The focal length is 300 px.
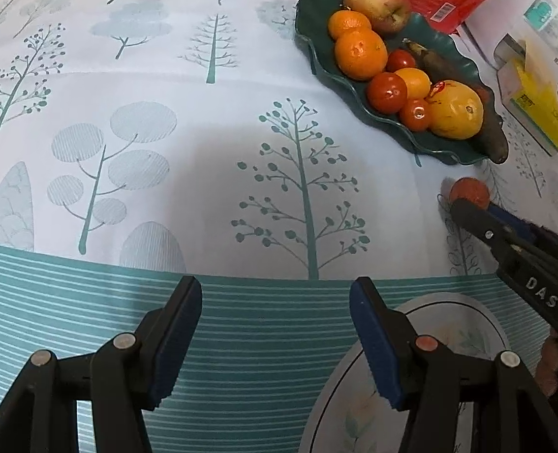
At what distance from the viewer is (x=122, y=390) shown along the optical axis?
0.195ft

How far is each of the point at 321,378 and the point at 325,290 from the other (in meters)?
0.05

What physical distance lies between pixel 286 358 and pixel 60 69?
10.16 inches

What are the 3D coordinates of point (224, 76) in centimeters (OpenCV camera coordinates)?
(-4.0, -10.9, 20.0)

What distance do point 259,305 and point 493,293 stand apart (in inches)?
7.76

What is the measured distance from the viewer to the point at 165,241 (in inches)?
6.04

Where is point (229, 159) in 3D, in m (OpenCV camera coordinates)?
(-0.030, -0.041, 0.179)

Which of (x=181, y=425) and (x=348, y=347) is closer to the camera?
(x=181, y=425)

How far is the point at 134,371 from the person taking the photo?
0.07 metres

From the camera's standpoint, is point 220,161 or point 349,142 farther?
point 349,142

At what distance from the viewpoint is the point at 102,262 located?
0.14 m

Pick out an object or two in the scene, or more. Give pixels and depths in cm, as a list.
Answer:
- home dining table (126, 80): 17.8 cm

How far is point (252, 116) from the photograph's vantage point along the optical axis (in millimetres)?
194

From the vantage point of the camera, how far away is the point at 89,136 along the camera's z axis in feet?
0.52

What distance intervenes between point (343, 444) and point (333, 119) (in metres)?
0.22

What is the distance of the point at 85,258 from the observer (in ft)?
0.45

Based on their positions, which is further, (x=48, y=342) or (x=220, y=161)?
(x=220, y=161)

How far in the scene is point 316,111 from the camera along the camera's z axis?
0.691 ft
